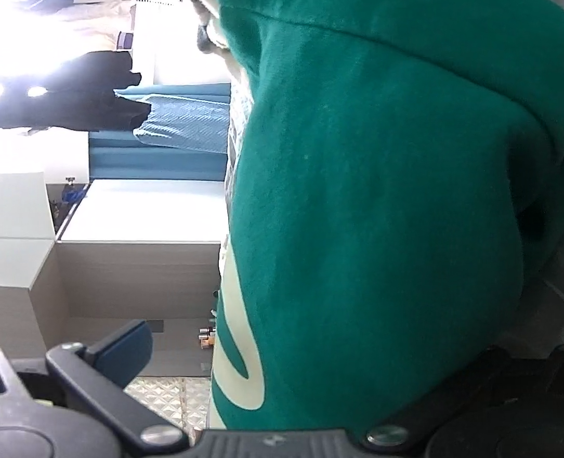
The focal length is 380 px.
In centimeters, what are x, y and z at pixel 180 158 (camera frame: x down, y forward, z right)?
(-44.6, 235.7, -64.1)

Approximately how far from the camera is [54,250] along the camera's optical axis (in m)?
1.557

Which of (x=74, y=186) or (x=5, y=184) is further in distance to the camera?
(x=74, y=186)

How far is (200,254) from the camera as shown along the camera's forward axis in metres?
1.793

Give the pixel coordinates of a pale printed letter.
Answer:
[239, 358]

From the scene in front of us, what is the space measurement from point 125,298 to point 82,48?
124.5cm

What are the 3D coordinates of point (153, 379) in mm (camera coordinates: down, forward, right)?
(648, 1500, -553)

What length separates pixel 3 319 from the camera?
127.4 centimetres

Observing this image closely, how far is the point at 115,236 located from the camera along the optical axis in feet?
5.606

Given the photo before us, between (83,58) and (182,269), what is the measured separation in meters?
1.065

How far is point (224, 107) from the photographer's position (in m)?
1.862

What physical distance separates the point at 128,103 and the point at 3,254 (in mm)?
877

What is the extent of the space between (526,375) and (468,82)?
2.72 inches

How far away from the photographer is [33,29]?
1.340 m

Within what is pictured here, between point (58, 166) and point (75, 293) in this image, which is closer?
point (75, 293)

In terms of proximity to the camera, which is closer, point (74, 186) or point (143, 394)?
point (143, 394)

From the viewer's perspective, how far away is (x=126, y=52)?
1391 millimetres

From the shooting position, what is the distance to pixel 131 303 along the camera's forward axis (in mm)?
1816

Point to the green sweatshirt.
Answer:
(372, 181)
